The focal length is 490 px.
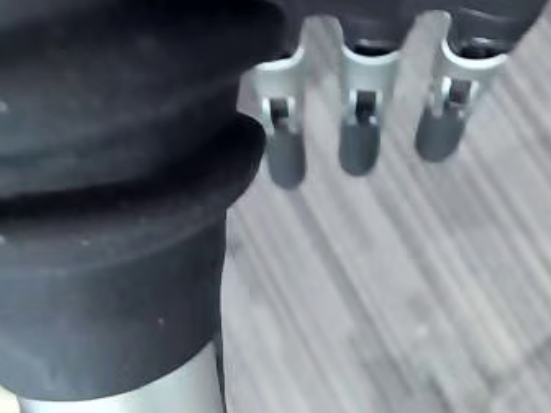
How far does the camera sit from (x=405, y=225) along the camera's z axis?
0.657 meters

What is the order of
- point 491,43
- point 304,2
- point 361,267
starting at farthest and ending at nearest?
1. point 361,267
2. point 491,43
3. point 304,2

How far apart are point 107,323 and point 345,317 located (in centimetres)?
65.9

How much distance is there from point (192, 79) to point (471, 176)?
0.616 meters

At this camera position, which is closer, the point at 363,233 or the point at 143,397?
the point at 143,397

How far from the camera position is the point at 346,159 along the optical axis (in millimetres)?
177

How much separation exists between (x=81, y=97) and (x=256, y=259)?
0.752 metres

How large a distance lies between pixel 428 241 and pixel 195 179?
61.4 cm

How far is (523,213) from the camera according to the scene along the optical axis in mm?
571

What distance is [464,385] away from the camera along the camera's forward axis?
589 mm

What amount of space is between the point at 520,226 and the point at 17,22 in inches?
24.26

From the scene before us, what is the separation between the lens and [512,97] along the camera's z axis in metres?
0.595

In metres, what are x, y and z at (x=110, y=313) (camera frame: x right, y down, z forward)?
(-0.020, 0.013, 0.064)

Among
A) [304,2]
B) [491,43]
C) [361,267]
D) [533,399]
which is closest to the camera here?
[304,2]

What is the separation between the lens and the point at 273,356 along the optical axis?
0.761 metres

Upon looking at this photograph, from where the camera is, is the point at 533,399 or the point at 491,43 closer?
the point at 491,43

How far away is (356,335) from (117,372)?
65.0cm

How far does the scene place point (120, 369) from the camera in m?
0.068

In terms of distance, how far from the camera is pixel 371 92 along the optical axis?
0.145 metres

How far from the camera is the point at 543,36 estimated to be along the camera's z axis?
0.583 meters

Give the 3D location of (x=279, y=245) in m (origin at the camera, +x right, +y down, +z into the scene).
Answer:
(0.008, 0.060, 0.771)

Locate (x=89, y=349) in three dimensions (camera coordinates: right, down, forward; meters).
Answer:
(-0.023, 0.018, 0.065)

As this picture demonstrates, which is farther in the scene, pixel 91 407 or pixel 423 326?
pixel 423 326
